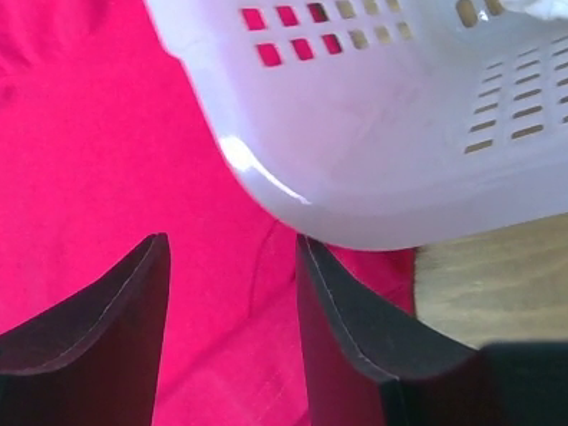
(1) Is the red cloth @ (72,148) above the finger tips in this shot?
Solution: Yes.
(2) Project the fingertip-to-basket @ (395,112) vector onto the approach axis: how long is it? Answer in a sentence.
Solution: That'd be 1.4 inches.
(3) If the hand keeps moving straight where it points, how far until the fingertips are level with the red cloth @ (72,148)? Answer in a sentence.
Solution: I'd say 5.2 inches.
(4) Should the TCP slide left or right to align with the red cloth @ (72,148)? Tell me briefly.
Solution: From what I can see, left.
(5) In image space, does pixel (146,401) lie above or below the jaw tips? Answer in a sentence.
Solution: In the image, pixel (146,401) is below the jaw tips.
